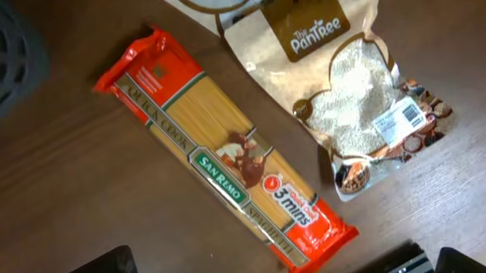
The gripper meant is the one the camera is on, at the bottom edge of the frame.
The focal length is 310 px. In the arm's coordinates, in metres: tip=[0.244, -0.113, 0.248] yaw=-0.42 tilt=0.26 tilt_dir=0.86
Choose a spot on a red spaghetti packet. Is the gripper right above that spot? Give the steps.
Red spaghetti packet: pixel (156, 79)
Going straight down, the gripper lands at: (271, 143)
Offset right in the image ≈ -0.112 m
Offset up in the image ≈ 0.066 m
Image right, in the arm's axes = (cos(yaw), sin(yaw)) = (cos(-0.42), sin(-0.42)) = (0.913, -0.408)
Image up, in the arm's axes = (-sin(yaw), cos(yaw)) = (0.408, 0.913)
Move = offset right · image right + offset up · image up = -0.112 · (0.913, -0.408) + 0.066 · (0.408, 0.913) = (-0.075, 0.106) m
Goal = tip + move = (0.244, -0.113) + (-0.075, 0.106) = (0.169, -0.007) m
Length of the move = √((-0.075)² + 0.106²) = 0.130 m
Lined up (within 0.02 m)? 0.130 ≥ 0.02, so no
